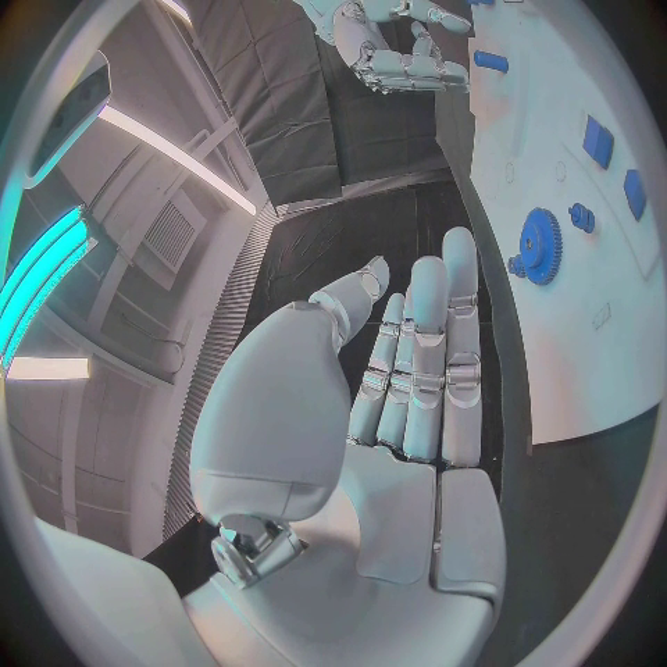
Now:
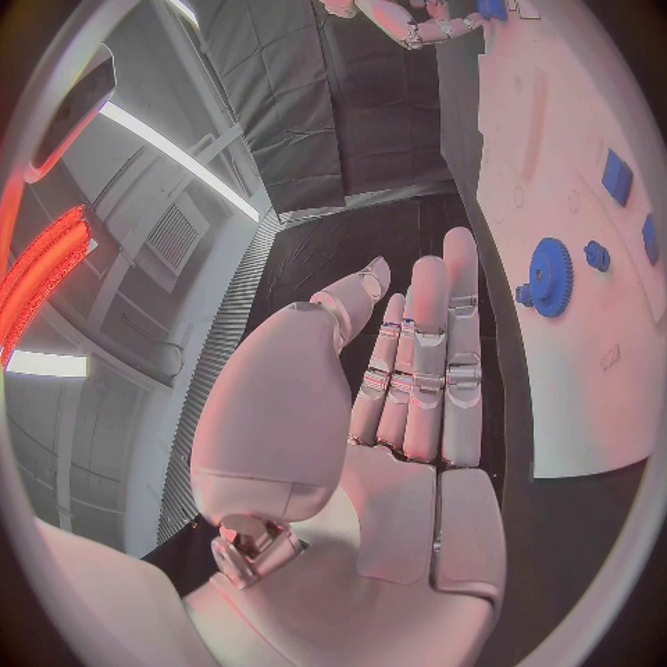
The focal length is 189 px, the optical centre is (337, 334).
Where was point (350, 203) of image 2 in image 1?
[347, 193]
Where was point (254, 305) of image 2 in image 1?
[253, 298]
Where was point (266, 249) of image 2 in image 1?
[264, 242]
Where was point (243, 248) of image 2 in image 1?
[241, 241]
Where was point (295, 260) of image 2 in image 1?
[293, 252]
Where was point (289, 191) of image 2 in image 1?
[286, 183]
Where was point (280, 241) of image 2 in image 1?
[277, 233]
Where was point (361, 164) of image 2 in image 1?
[357, 154]
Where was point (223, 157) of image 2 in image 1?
[218, 152]
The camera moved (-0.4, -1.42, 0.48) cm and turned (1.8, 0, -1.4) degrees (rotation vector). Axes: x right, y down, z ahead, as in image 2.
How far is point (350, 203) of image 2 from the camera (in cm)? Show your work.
Match in image 1: (347, 193)
Lens distortion: too large to triangulate
Depth by eye ≈ 121.5 cm
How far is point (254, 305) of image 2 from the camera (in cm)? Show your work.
Match in image 1: (253, 298)
Lens distortion: small
With the camera's turn undone = (253, 298) rotated by (-1.8, 0, 1.4) degrees = (254, 302)
Shift in y = 302 − 305 = -3 px, too small to triangulate
Depth by eye ≈ 117.8 cm
